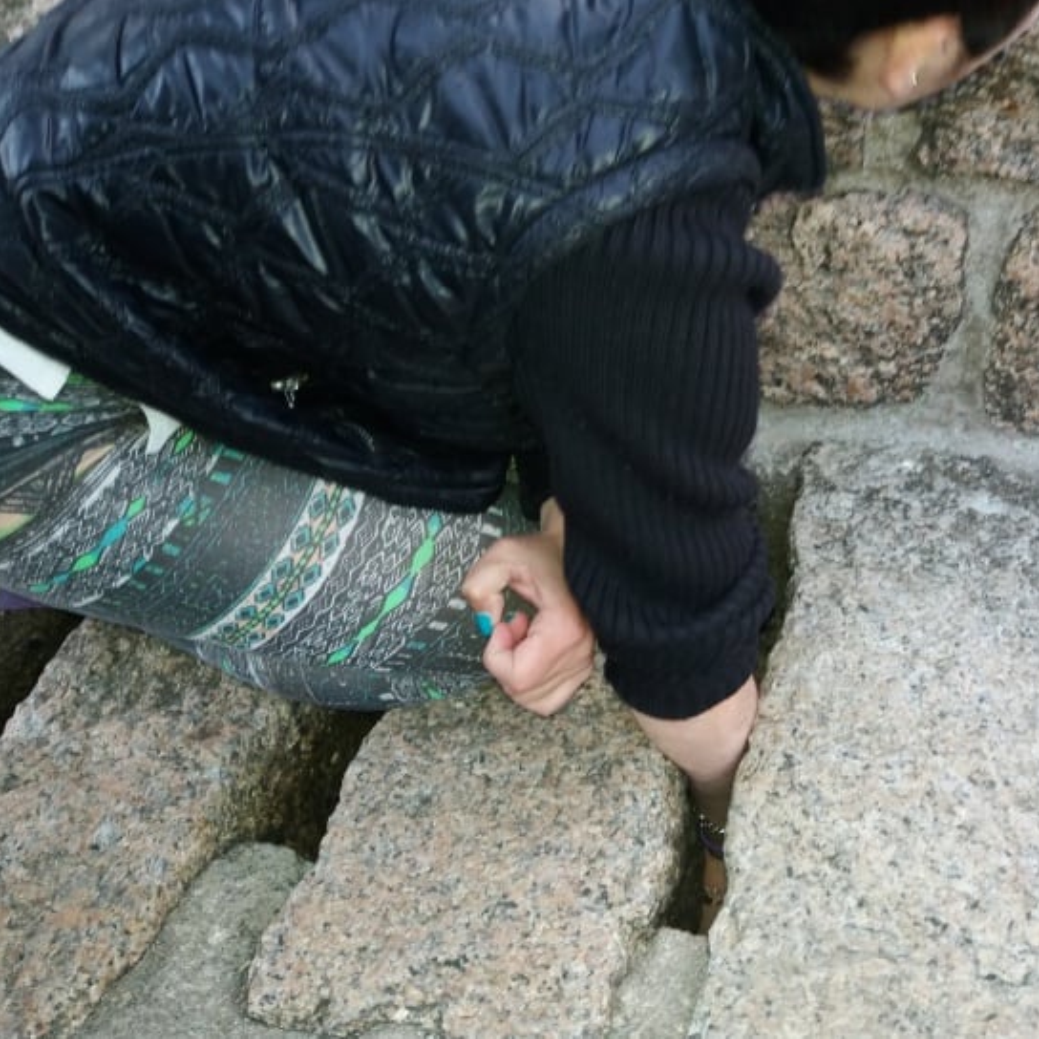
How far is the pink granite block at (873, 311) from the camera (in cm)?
127.8
